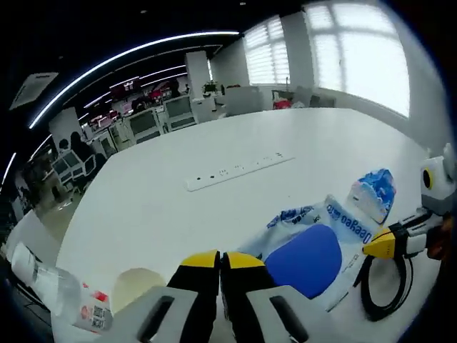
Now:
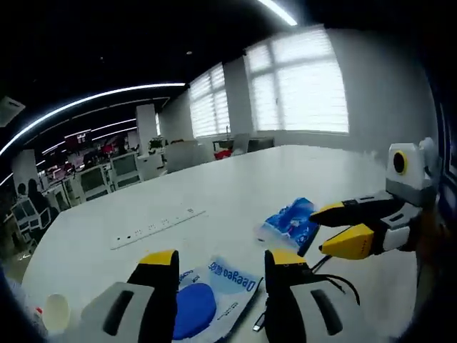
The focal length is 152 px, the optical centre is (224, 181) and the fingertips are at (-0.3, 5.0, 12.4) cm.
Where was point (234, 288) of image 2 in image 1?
[353, 238]
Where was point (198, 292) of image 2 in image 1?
[322, 235]
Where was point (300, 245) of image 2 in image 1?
[387, 213]
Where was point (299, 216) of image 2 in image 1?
[386, 185]
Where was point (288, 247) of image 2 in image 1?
[377, 211]
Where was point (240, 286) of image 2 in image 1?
[357, 236]
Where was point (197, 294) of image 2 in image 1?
[320, 237]
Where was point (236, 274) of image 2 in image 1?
[356, 223]
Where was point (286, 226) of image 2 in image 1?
[378, 191]
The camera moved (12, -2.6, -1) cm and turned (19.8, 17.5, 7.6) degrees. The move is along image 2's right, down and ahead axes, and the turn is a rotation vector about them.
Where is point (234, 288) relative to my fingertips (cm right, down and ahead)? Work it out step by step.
Same point in image 1: (353, 238)
Lens distortion: too large to triangulate
Depth by eye ≈ 17.0 cm
Right of the camera ≈ 1.3 cm
Down from the camera ≈ 14.6 cm
Offset = (right, down, depth) - fingertips = (1.3, 14.6, 17.0) - (-0.3, 5.0, 12.4) = (1.6, 9.6, 4.6) cm
If I closed now, would that point be between the fingertips? no
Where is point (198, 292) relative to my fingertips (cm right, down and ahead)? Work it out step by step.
Same point in image 1: (322, 235)
Lens distortion: too large to triangulate
Depth by eye ≈ 16.8 cm
Right of the camera ≈ -3.6 cm
Down from the camera ≈ 15.5 cm
Offset = (right, down, depth) - fingertips = (-3.6, 15.5, 16.8) - (-0.3, 5.0, 12.4) = (-3.3, 10.5, 4.4) cm
If I closed now, would that point be between the fingertips? no
